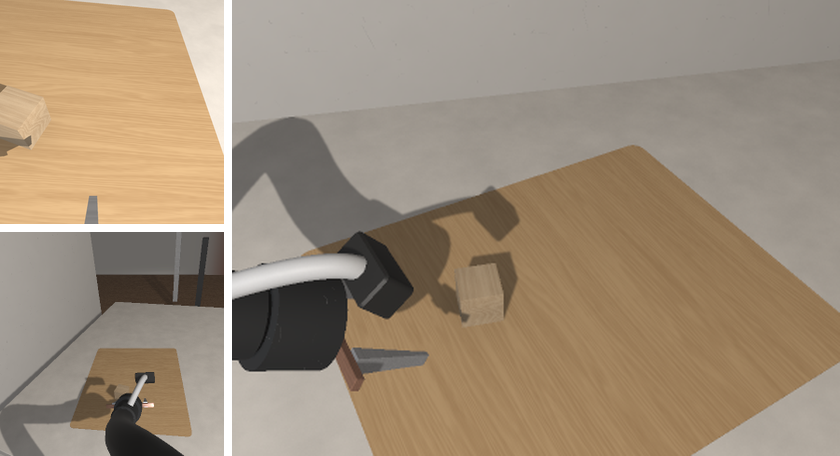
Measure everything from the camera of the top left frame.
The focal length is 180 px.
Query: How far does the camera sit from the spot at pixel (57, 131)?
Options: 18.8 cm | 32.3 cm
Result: 18.8 cm
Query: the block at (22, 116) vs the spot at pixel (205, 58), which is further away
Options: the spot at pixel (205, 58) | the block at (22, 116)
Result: the spot at pixel (205, 58)
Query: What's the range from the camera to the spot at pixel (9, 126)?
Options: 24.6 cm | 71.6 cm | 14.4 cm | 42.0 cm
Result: 14.4 cm
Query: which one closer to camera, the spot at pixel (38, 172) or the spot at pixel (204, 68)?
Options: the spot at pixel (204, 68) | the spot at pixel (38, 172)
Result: the spot at pixel (38, 172)
